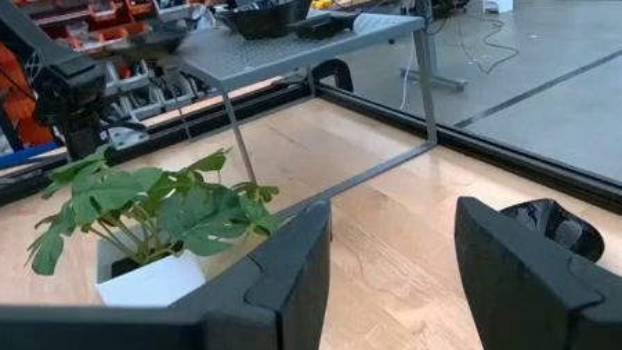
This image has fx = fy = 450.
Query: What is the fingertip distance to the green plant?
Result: 0.223 metres
